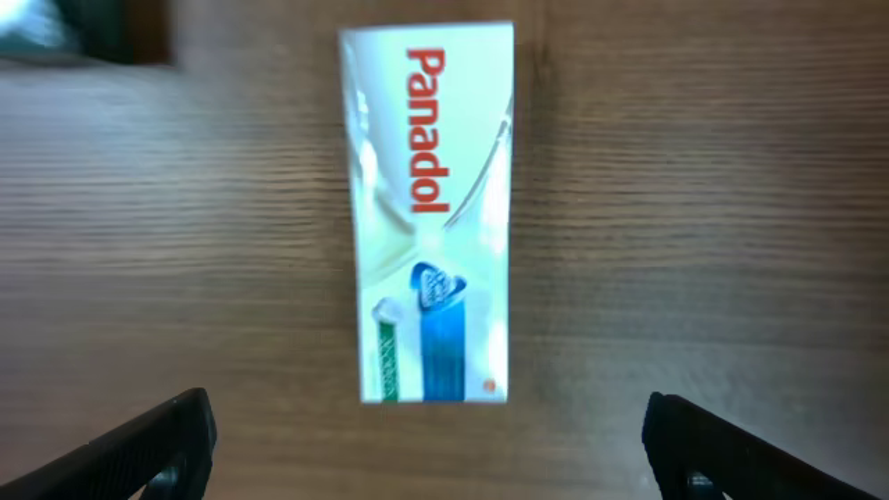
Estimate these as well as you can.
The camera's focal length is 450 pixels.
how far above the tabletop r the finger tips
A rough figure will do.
0.08 m
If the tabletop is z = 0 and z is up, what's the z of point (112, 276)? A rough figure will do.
0.00 m
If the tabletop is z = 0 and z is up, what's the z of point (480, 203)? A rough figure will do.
0.03 m
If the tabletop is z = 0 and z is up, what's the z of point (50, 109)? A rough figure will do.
0.00 m
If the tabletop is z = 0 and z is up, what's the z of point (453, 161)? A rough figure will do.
0.03 m
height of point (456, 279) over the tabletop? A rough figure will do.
0.03 m
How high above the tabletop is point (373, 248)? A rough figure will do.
0.03 m
